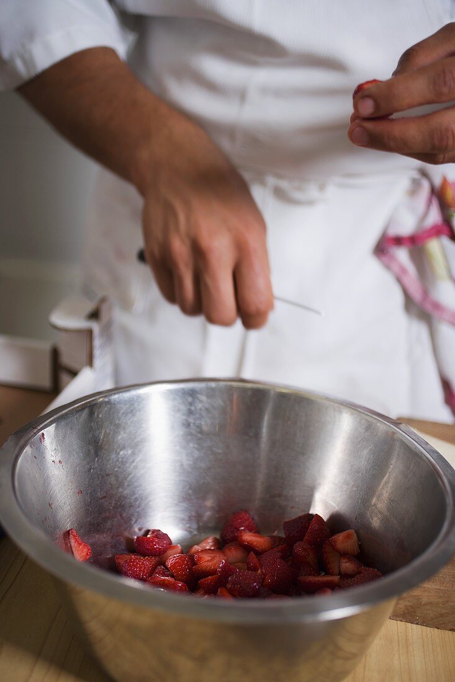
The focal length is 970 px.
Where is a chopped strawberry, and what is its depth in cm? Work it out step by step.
Pixel: (317, 582)
Opposite edges: (298, 583), (339, 581)
Apparent size = sqrt((339 - 298)**2 + (583 - 581)**2) = 41 px
Real size ~ 2.7 cm
Depth = focal length * real size / apparent size = 970 * 2.7 / 41 = 63.9 cm
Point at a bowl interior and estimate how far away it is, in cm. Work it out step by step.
Pixel: (226, 470)
Opposite edges: (18, 459), (442, 483)
Apparent size = sqrt((442 - 18)**2 + (483 - 459)**2) = 425 px
Real size ~ 31.3 cm
Depth = focal length * real size / apparent size = 970 * 31.3 / 425 = 71.4 cm
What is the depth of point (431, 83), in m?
0.623
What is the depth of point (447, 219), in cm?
87.7
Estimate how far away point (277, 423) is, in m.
0.735
